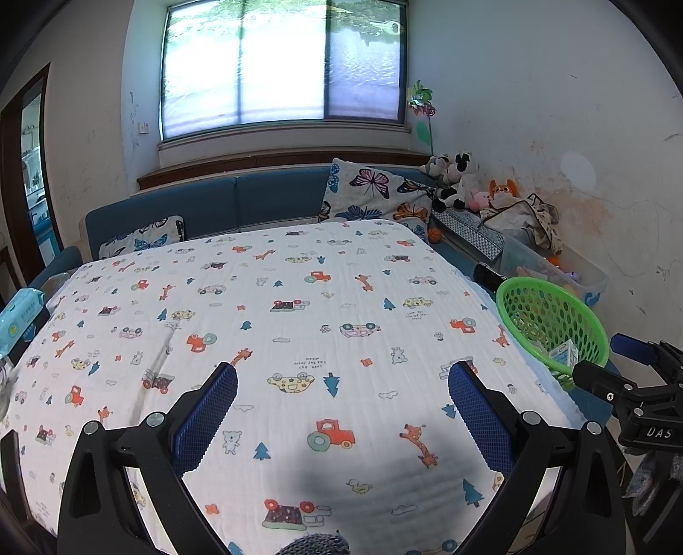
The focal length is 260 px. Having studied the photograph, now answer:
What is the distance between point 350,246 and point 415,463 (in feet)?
1.488

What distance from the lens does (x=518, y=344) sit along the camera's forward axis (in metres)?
0.313

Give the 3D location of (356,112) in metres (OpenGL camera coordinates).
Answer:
(0.132, 1.465, -1.810)

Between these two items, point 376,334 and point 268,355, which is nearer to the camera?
point 268,355

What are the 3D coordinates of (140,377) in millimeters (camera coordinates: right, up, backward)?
(-261, -112, -255)

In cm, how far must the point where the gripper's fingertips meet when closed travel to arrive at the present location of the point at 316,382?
16.2

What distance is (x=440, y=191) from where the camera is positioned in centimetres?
139.1

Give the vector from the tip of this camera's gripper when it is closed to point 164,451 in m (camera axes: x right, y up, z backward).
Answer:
(-0.049, -0.010, 0.080)

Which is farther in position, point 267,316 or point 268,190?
point 268,190

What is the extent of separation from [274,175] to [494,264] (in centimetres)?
114.3

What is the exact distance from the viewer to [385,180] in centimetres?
127.4

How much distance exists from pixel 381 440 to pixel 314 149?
174.8 centimetres

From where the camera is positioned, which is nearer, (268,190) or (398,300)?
(398,300)

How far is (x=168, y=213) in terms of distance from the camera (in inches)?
45.69

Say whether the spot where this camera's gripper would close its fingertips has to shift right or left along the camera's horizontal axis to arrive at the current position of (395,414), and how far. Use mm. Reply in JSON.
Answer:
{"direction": "right", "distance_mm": 56}

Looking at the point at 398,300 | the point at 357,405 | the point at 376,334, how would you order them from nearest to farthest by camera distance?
1. the point at 357,405
2. the point at 376,334
3. the point at 398,300

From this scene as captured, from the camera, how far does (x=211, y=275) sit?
0.456 metres

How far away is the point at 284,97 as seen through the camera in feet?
5.296

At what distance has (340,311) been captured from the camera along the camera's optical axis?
0.380 meters

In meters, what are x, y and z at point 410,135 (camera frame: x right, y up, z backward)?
(0.591, 1.323, -1.909)

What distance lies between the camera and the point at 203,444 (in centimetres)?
7.0

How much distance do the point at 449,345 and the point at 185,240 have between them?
139.2 cm

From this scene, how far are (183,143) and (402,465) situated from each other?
224.1 cm

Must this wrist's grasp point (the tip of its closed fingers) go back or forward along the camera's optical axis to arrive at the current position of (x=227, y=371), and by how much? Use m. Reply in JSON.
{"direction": "back", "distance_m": 0.031}

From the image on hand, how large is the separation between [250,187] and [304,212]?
0.320m

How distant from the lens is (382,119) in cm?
188.0

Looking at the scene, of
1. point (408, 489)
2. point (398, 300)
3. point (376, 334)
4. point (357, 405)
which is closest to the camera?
point (408, 489)
